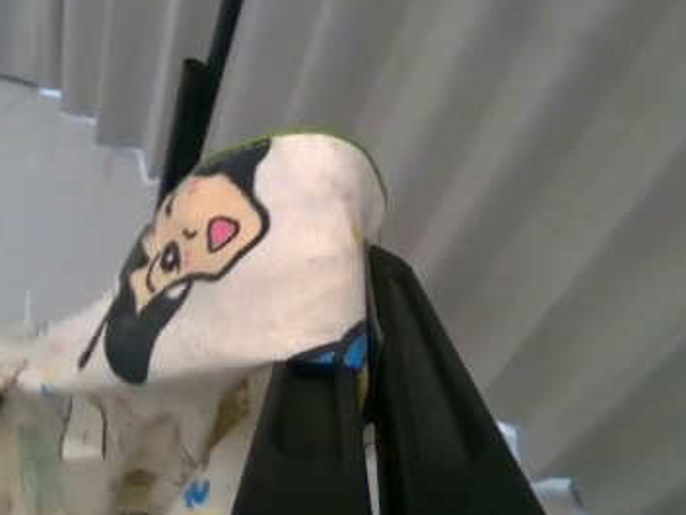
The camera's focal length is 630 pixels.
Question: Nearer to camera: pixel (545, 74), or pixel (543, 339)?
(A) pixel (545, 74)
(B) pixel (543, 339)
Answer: (A) pixel (545, 74)

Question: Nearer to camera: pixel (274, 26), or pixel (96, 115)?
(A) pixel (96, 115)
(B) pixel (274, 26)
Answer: (B) pixel (274, 26)

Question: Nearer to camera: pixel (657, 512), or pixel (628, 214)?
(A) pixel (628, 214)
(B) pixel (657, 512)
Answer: (A) pixel (628, 214)

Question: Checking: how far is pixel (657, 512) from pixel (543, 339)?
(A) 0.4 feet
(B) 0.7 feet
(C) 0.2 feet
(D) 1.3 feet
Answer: (D) 1.3 feet

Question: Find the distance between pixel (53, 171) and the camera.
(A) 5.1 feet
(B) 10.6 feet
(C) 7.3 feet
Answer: (A) 5.1 feet

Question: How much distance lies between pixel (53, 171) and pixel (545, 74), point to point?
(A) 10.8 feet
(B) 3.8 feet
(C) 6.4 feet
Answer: (B) 3.8 feet

